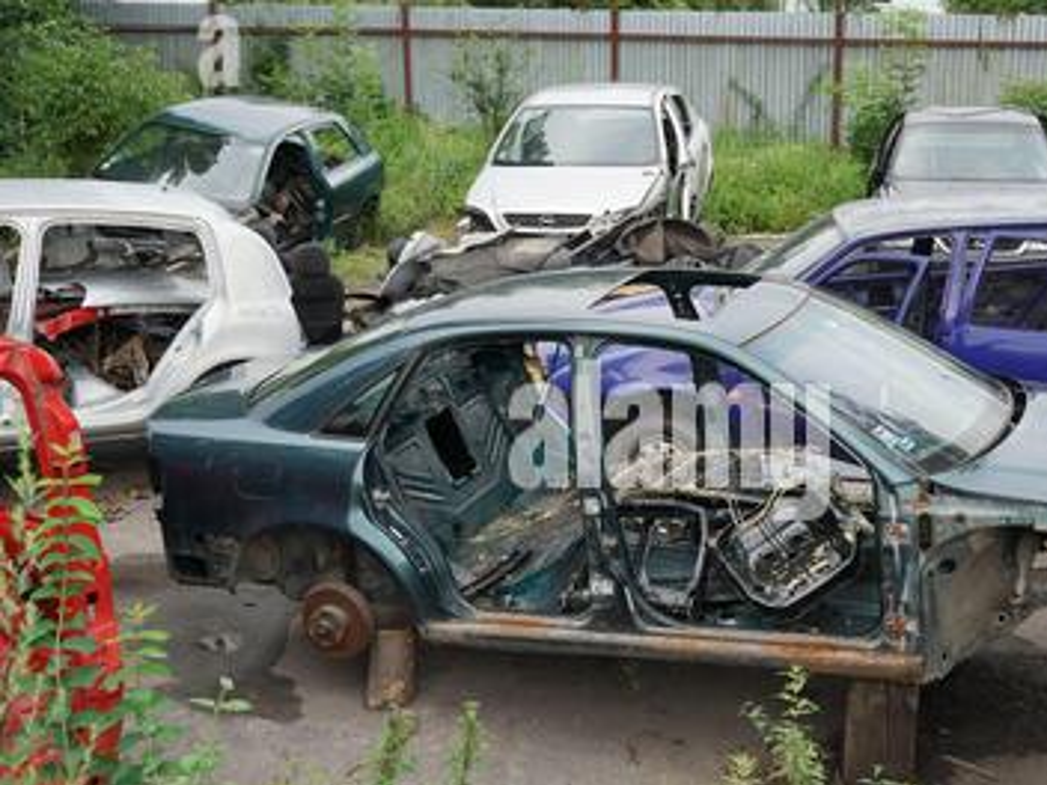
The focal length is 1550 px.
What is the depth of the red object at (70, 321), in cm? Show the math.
Opposite edges: (38, 337), (104, 309)
Actual size ≈ 37.9 cm
Apparent size = sqrt((104 - 38)^2 + (337 - 309)^2) = 72 px
Distance = focal length * actual size / apparent size = 1550 * 37.9 / 72 = 815.9 cm
